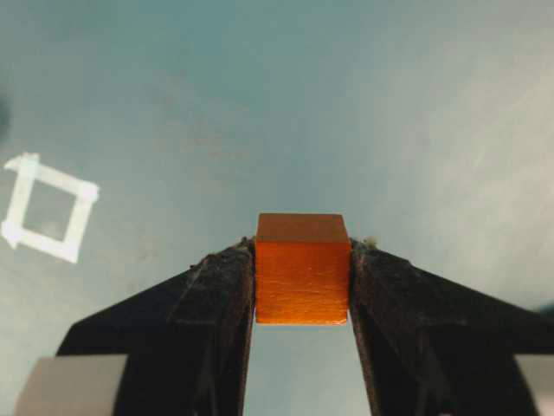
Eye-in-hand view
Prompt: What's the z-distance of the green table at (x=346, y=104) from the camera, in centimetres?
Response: 39.7 centimeters

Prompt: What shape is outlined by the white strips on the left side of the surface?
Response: The white strips outline a roughly square shape.

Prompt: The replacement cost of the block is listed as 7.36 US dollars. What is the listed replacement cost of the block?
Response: The listed replacement cost of the block is 7.36 US dollars.

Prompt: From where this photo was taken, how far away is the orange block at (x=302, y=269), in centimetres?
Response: 13.6 centimeters

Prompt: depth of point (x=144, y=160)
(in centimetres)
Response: 41.7 centimeters

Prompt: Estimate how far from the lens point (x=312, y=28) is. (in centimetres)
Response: 38.0 centimeters

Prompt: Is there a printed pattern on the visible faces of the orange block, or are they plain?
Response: The visible faces of the orange block are plain, with no printed pattern.

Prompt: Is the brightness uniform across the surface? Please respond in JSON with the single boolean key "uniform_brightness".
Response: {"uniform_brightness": false}

